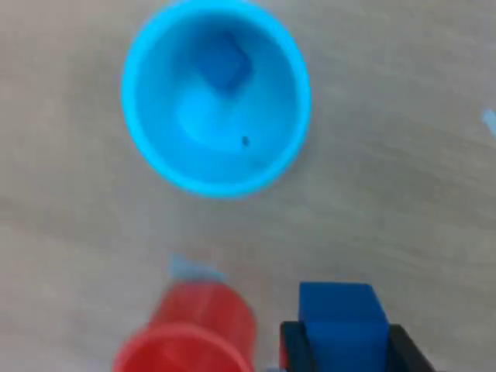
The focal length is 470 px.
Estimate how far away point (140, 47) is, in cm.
24.7
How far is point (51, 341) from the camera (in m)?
0.392
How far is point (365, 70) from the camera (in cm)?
30.5
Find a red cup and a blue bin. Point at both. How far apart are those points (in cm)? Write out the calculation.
Red cup: at (200, 329), depth ~ 29.0 cm
Blue bin: at (215, 92), depth ~ 31.6 cm
Difference across the image ~ 15.1 cm
Depth difference = 31.6 - 29.0 = 2.6 cm
Total distance = sqrt(difference across the image**2 + depth difference**2) = sqrt(15.1**2 + 2.6**2) = 15.3 cm
